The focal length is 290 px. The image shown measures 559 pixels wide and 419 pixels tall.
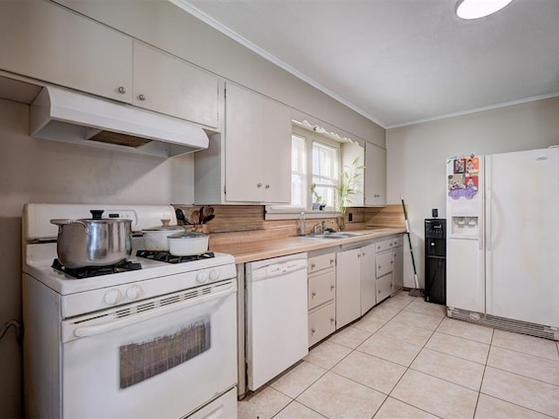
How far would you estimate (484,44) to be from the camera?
235 cm

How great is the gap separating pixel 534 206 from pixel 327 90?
234 centimetres

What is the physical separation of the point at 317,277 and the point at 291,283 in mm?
449

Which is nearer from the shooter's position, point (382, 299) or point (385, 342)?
point (385, 342)

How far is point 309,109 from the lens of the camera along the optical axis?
2.95m

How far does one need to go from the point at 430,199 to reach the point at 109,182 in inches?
160

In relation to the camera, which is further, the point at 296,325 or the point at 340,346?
the point at 340,346

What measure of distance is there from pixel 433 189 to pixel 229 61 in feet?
11.2

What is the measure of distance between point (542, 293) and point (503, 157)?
1.36 meters

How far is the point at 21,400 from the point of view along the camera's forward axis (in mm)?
1442

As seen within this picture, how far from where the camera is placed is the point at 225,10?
6.22ft

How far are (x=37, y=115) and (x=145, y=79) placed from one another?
56 cm

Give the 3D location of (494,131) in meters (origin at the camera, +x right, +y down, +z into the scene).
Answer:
(2.73, -0.99, 3.77)

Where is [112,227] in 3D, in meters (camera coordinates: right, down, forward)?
(-0.70, 0.07, 1.18)

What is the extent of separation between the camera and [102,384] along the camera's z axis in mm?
1060

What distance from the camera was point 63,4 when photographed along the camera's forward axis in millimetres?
1305

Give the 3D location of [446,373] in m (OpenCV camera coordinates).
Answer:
(1.24, 1.22, 2.19)

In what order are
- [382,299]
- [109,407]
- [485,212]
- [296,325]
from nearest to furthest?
[109,407], [296,325], [485,212], [382,299]

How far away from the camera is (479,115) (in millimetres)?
3862

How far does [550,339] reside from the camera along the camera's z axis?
2773 millimetres

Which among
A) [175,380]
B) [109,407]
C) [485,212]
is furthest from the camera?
[485,212]

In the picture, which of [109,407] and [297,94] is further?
[297,94]

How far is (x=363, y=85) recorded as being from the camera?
3110 mm
